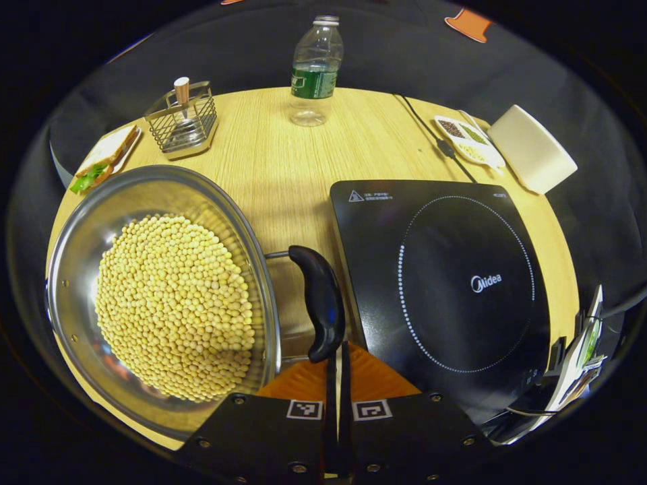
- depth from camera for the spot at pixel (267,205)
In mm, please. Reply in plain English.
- The camera is separated from the spot at pixel (267,205) by 199 mm.
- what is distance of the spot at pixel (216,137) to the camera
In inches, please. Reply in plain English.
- The spot at pixel (216,137) appears at a camera distance of 9.2 in.
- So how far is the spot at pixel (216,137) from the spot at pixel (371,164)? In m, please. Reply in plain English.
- In the real scene, the spot at pixel (216,137) and the spot at pixel (371,164) are separated by 0.211 m, point to point.
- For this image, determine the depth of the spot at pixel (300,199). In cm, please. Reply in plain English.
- The estimated depth of the spot at pixel (300,199) from the camera is 20.4 cm.
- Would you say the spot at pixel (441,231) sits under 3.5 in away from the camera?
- No
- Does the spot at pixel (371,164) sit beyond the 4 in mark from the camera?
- Yes
